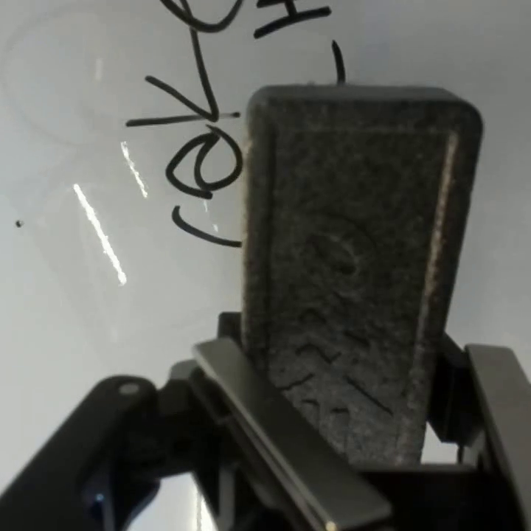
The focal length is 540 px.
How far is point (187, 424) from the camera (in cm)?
11.3
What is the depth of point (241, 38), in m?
0.195
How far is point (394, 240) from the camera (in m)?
0.123
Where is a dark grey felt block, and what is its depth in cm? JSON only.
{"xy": [363, 152], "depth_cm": 11.6}
